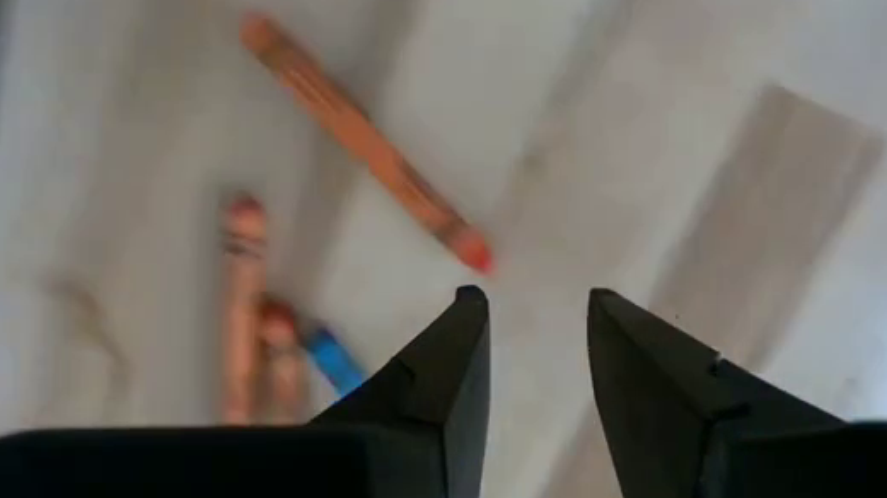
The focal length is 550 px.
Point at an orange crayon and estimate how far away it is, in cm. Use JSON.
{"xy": [338, 115], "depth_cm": 14.0}
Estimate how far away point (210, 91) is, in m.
0.141
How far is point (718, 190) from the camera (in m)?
0.151
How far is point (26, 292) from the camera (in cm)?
15.7
